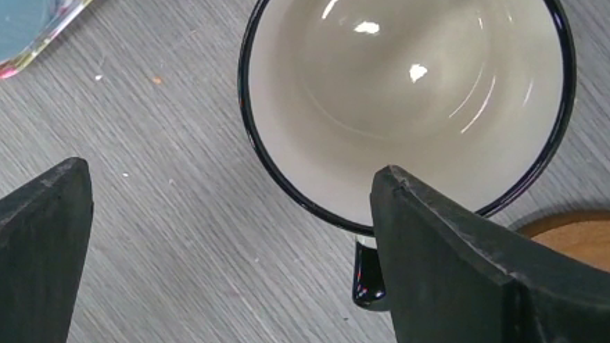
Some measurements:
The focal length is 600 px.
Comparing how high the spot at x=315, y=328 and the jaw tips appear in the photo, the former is lower.
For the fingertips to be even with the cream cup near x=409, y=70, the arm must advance 9.0 centimeters.
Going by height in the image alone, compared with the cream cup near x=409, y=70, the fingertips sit lower.
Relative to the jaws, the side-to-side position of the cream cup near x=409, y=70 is 7.4 centimeters right.
